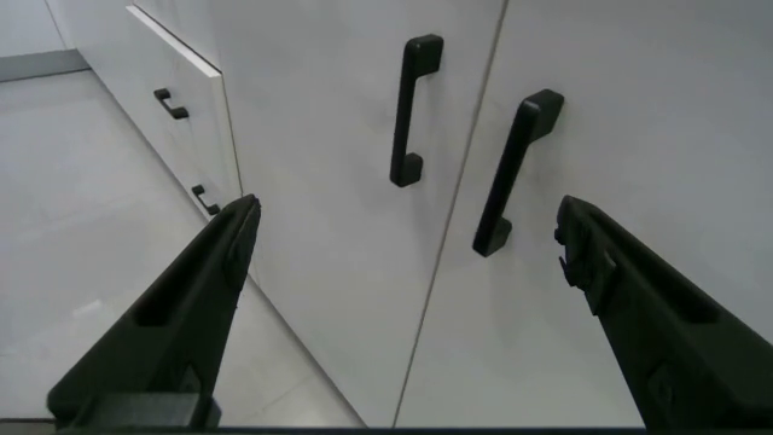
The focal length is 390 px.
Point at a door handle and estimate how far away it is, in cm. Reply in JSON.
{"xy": [538, 112], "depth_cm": 17.7}
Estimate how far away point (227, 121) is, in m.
0.568
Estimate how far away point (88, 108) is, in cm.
136.4
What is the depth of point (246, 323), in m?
0.806
